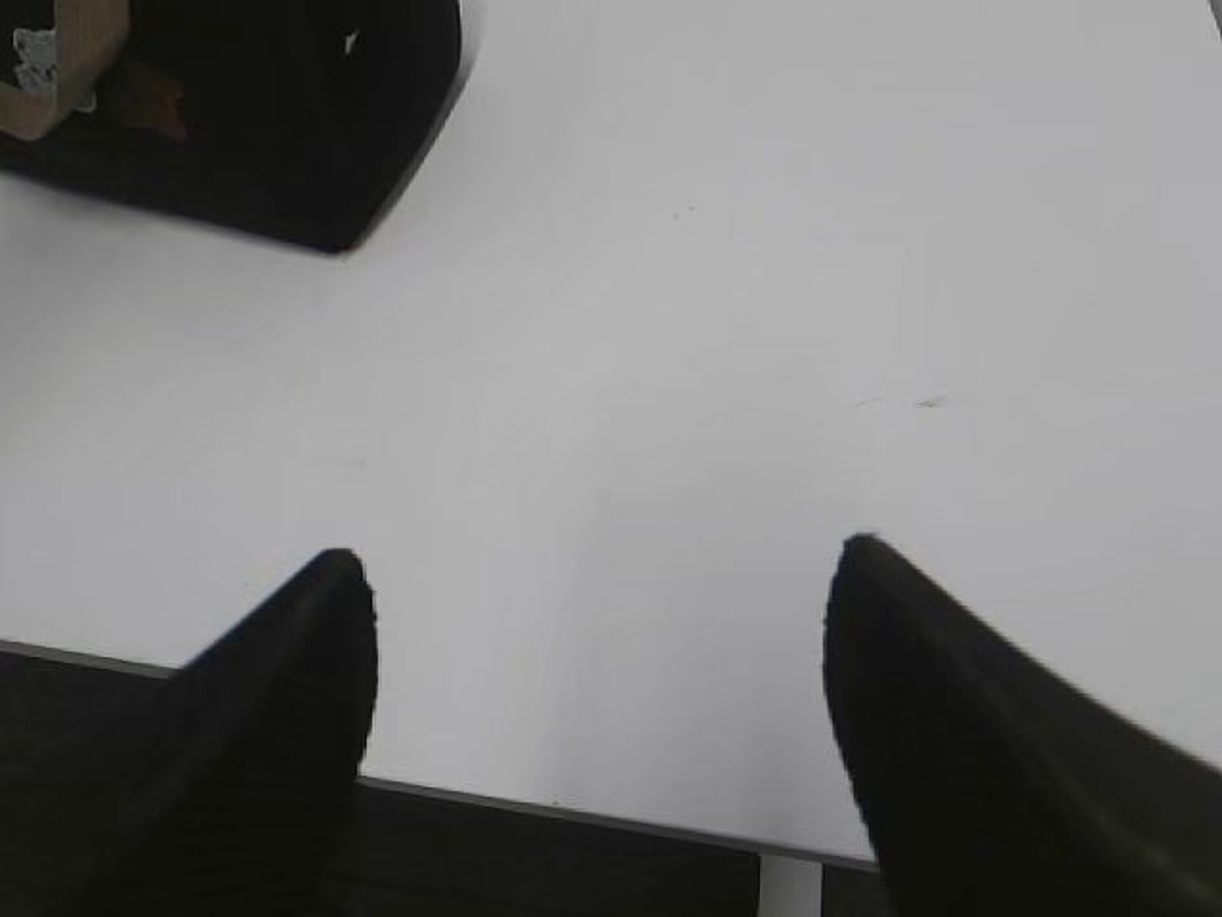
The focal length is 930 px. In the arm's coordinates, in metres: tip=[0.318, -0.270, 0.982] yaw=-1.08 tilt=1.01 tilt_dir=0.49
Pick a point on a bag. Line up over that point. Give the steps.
Bag: pixel (285, 136)
Spot straight below the gripper: (592, 873)
Error right in the picture ≈ -0.130 m
Error up in the picture ≈ 0.278 m
Picture right, in the arm's axes = (cos(yaw), sin(yaw)) = (cos(-1.08), sin(-1.08)) = (0.471, -0.882)
Picture up, in the arm's axes = (-sin(yaw), cos(yaw)) = (0.882, 0.471)
Move = error right · picture right + error up · picture up = -0.130 · (0.471, -0.882) + 0.278 · (0.882, 0.471) = (0.184, 0.246) m
Goal = tip + move = (0.318, -0.270) + (0.184, 0.246) = (0.502, -0.024) m
Length of the move = √(0.184² + 0.246²) = 0.307 m
Lined up before the move (within 0.02 m)? 0.307 ≥ 0.02, so no
